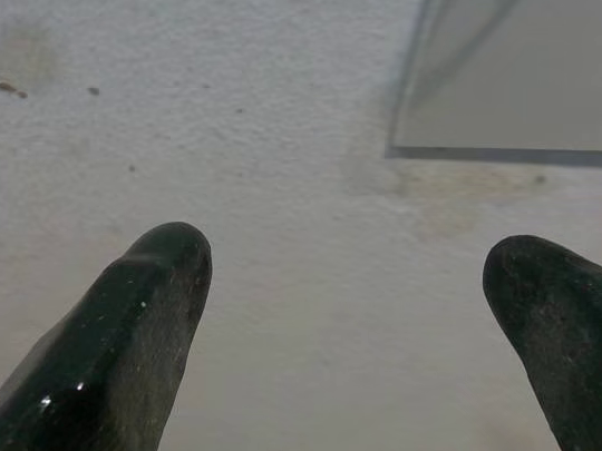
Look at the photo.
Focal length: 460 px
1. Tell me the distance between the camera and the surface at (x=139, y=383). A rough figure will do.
67 millimeters
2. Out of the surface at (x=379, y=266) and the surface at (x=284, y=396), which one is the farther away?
the surface at (x=284, y=396)
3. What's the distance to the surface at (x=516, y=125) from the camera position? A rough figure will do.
201 millimeters
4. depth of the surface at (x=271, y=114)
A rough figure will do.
177 millimeters
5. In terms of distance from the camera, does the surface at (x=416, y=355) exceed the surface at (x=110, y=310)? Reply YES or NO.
YES
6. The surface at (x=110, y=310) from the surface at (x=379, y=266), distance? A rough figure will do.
182 millimeters
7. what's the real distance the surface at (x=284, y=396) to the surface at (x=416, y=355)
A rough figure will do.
86 millimeters
